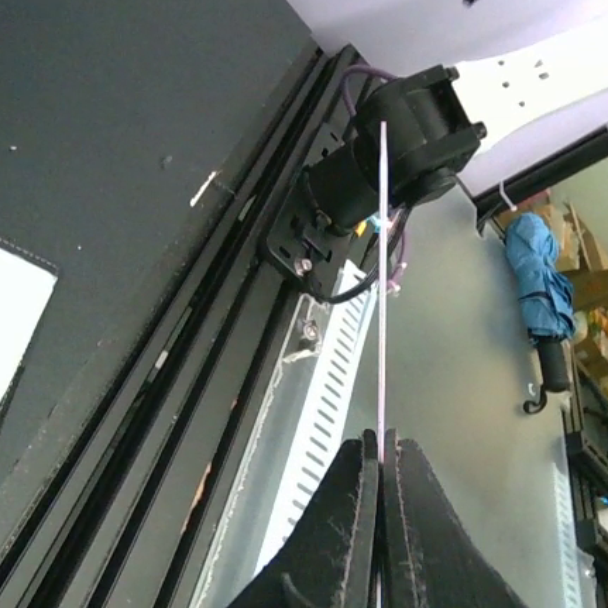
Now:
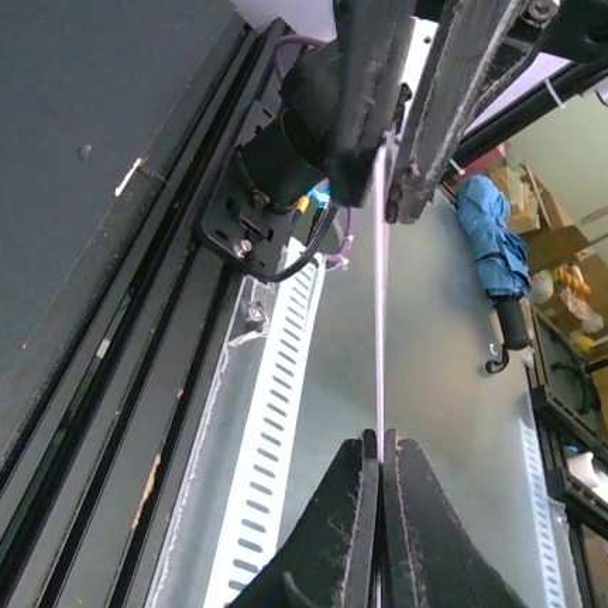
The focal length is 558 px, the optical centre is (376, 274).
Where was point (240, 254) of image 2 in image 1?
[300, 272]
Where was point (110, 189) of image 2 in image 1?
[186, 199]
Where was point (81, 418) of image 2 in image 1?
[142, 419]
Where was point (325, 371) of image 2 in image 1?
[370, 396]
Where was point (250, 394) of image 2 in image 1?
[299, 412]
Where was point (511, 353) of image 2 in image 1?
[549, 395]
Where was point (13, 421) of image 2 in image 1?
[83, 415]
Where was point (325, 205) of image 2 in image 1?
[380, 230]
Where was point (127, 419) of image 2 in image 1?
[184, 425]
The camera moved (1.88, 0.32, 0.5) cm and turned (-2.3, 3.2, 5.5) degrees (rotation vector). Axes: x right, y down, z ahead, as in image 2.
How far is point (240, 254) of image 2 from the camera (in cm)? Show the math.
Match in image 1: (300, 272)
Lens distortion: small
Without the rotation = (300, 272) rotated by (2.3, -3.2, -5.5) degrees = (267, 258)
Parallax in x = 267 - 240 = 27 px
Pixels from centre = 267 - 376 = -109 px
Depth = (focal length * move right - pixels from centre * move ahead) / parallax = (558 * 1.88 - (-109) * 0.5) / 27 = (1049.04 - (-54.5)) / 27 = 1103.54 / 27 = 40.9 cm
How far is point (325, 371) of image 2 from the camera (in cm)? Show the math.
Match in image 1: (370, 396)
Lens distortion: small
Without the rotation = (370, 396) rotated by (2.3, -3.2, -5.5) degrees = (350, 374)
Parallax in x = 350 - 325 = 25 px
Pixels from centre = 350 - 376 = -26 px
Depth = (focal length * move right - pixels from centre * move ahead) / parallax = (558 * 1.88 - (-26) * 0.5) / 25 = (1049.04 - (-13)) / 25 = 1062.04 / 25 = 42.5 cm
